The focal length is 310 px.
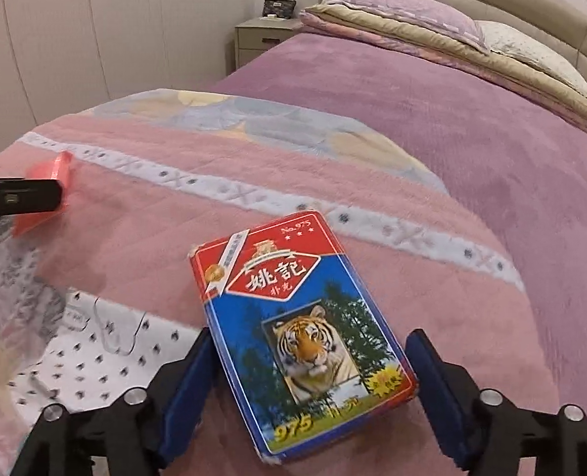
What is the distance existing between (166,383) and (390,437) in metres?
0.084

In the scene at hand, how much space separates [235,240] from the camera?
0.429ft

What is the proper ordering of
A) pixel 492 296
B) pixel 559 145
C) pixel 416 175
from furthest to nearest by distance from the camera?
pixel 559 145 > pixel 416 175 > pixel 492 296

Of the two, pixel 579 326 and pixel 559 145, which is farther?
pixel 559 145

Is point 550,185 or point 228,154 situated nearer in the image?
point 228,154

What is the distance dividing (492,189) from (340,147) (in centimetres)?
45.9

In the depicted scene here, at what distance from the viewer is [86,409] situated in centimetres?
9.9

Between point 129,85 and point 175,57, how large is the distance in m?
0.354

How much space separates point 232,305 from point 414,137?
0.607 m

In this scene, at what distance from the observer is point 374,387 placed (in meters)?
0.092

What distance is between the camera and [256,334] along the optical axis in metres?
0.105

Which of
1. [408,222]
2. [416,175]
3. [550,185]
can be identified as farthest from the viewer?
[550,185]

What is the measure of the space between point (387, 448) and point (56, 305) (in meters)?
0.174

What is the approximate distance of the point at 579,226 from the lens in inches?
18.36

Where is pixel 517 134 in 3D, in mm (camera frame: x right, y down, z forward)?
(639, -317, 697)

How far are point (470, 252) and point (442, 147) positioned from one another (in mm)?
523

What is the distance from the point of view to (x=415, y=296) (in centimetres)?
13.4

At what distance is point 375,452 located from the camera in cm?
9.5

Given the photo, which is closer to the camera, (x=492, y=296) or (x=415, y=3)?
(x=492, y=296)

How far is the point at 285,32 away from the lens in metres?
1.587

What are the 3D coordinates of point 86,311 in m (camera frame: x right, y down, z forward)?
(-0.105, 0.034, 0.129)

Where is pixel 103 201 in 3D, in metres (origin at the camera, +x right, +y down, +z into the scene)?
(-0.122, -0.025, 0.173)

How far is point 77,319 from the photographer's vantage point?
12.6cm
